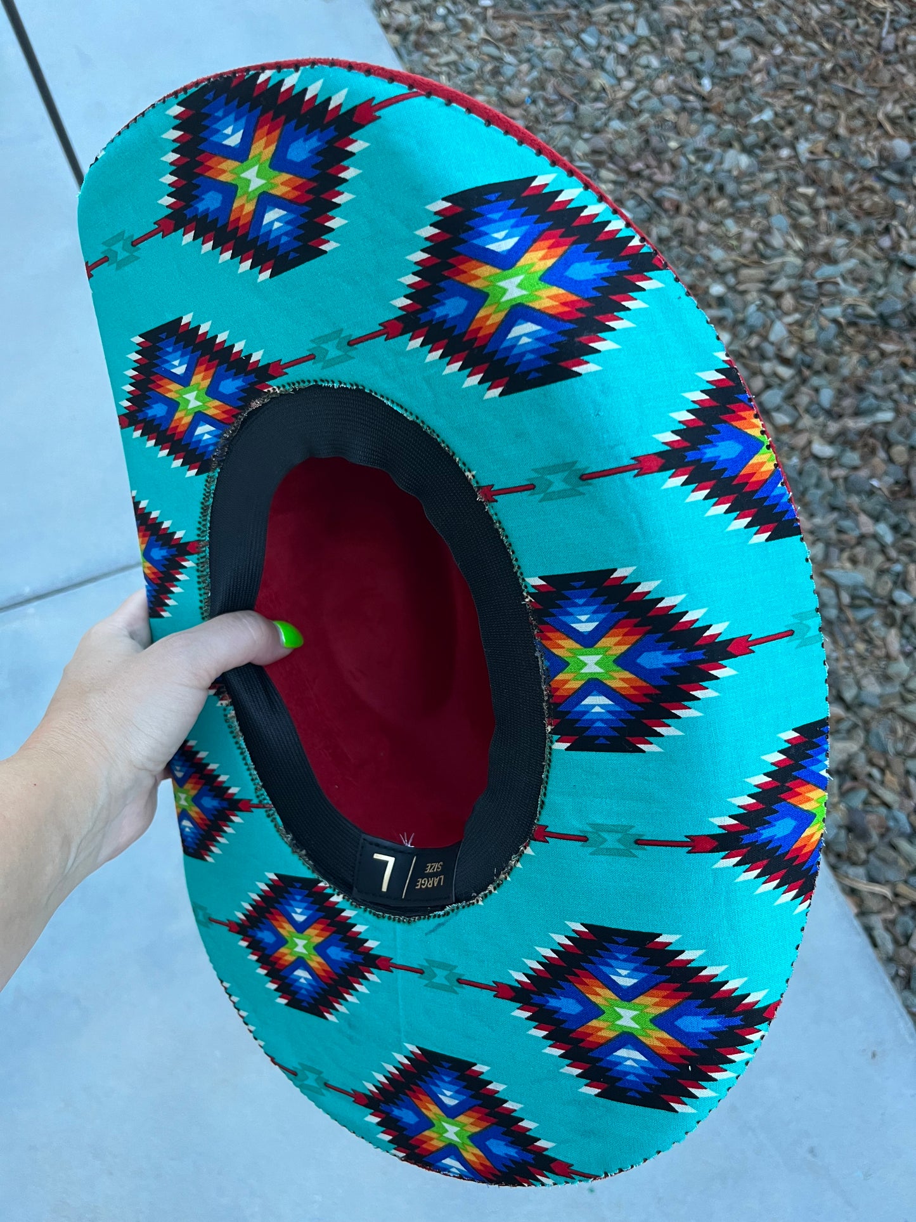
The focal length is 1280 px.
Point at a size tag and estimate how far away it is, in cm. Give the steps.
Pixel: (404, 874)
Opposite edges: (357, 871), (453, 876)
Size in pixels = sqrt((453 - 357)**2 + (876 - 871)**2) = 96 px
Actual size ~ 3.8 cm
Distance from the camera = focal length * actual size / size in pixels = 1280 * 3.8 / 96 = 50.7 cm
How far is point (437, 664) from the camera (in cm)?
63.6
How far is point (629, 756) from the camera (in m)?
0.422
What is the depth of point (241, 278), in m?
0.441
